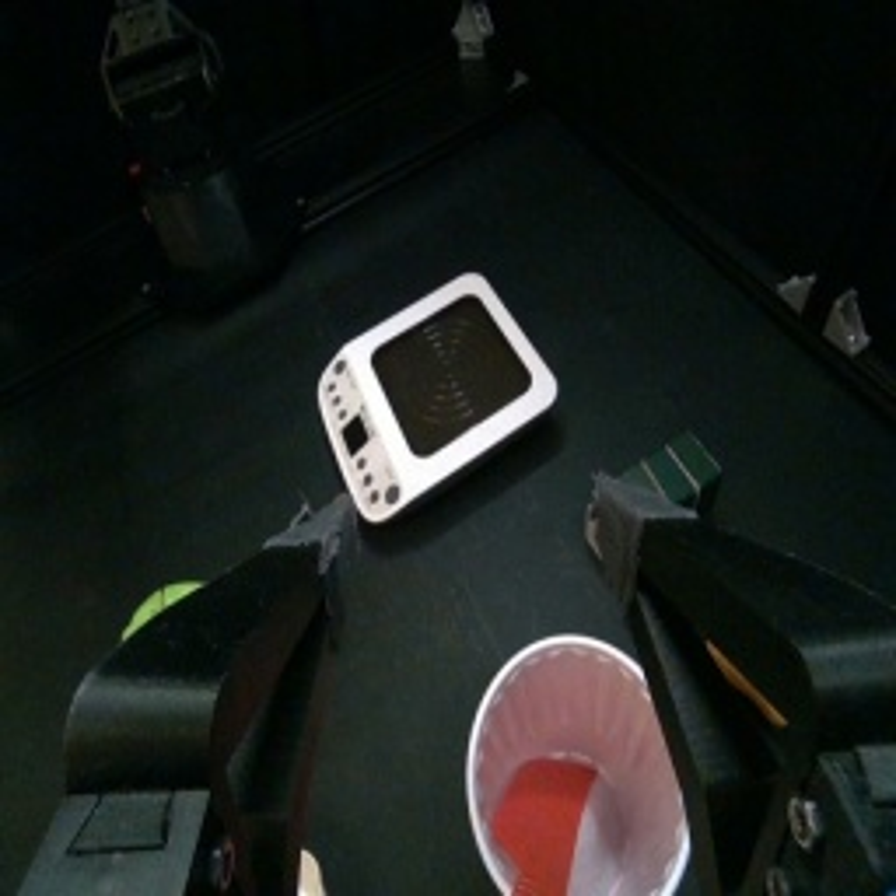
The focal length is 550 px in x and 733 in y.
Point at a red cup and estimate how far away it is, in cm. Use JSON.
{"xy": [579, 789], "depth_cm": 31.9}
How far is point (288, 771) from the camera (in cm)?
10.3
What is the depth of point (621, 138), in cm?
61.7
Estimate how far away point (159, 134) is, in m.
0.53
